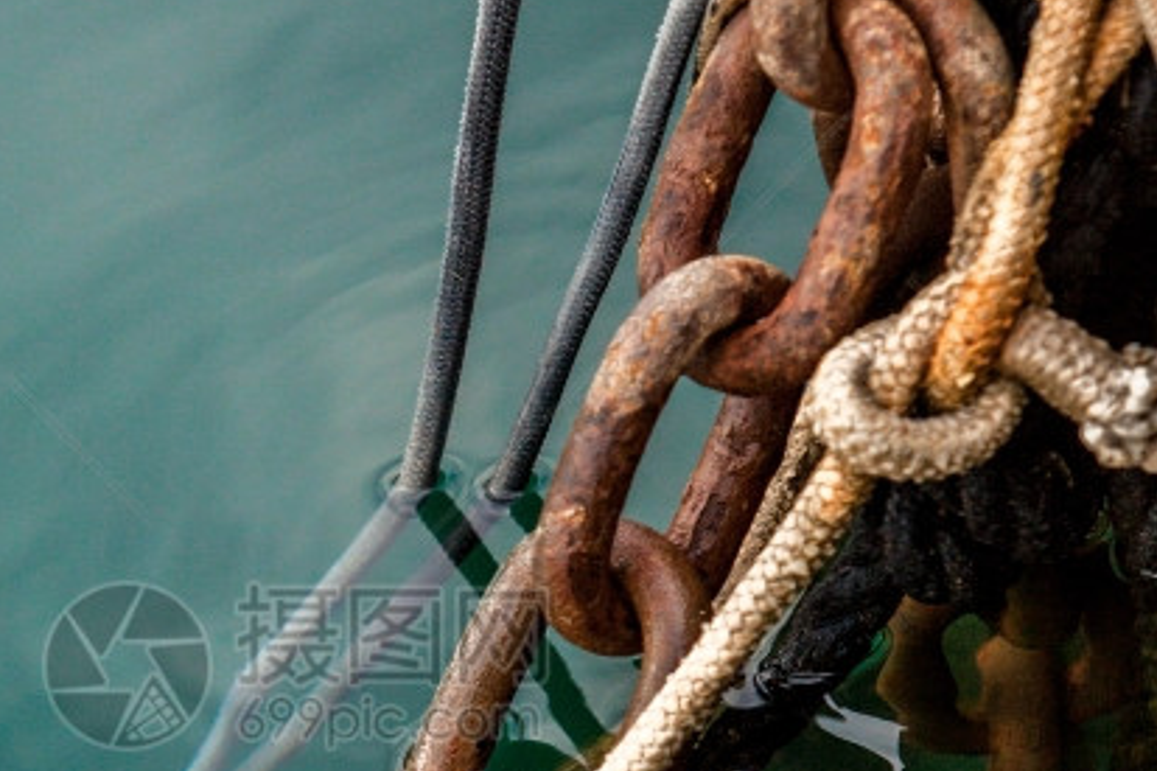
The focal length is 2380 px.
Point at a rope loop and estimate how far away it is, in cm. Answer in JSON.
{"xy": [900, 433], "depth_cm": 74.4}
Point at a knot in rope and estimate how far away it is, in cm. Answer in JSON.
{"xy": [993, 413], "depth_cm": 75.1}
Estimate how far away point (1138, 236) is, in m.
0.774
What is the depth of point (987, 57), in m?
0.719
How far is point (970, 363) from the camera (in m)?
0.744
